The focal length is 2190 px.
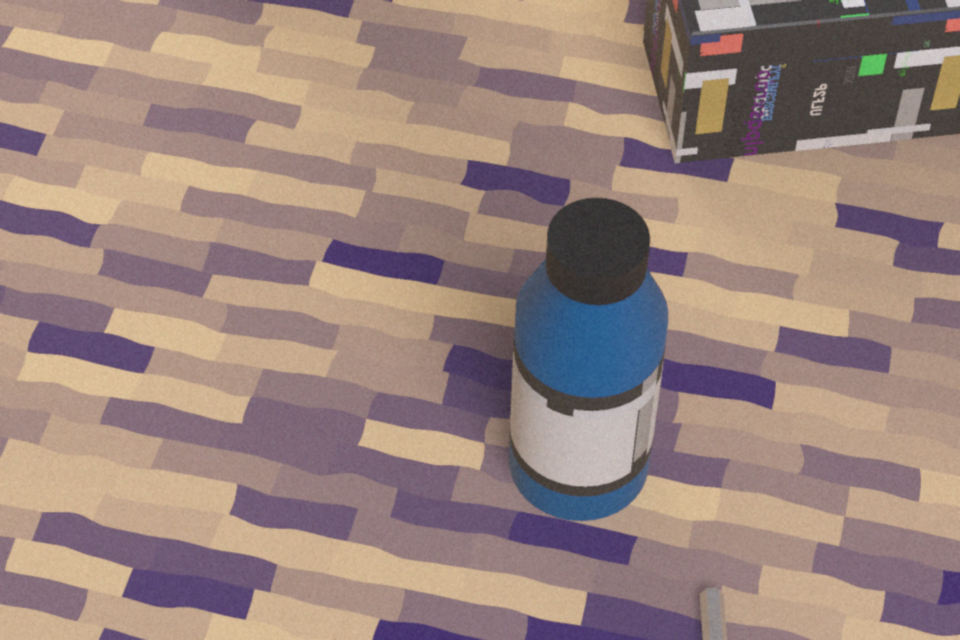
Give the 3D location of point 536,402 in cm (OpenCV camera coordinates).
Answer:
(1.7, 2.5, 67.1)

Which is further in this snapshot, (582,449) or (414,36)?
(414,36)

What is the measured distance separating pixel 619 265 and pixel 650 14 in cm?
22.0

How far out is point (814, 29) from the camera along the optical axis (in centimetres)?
76.0

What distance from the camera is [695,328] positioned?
0.76 metres

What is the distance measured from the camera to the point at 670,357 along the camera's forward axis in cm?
75.4

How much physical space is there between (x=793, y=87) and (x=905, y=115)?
5.0cm

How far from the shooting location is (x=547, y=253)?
63.5 centimetres

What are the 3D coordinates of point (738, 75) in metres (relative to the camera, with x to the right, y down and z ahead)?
(0.091, -0.086, 0.773)

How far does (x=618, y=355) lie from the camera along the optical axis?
646 millimetres

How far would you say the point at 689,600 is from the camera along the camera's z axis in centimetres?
69.6

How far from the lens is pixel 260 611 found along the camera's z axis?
692 millimetres

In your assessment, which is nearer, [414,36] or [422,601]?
[422,601]

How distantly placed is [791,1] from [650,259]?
103mm

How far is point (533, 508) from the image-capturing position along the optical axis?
716 millimetres

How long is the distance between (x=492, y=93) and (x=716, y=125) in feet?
0.29

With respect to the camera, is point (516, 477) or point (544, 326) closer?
point (544, 326)
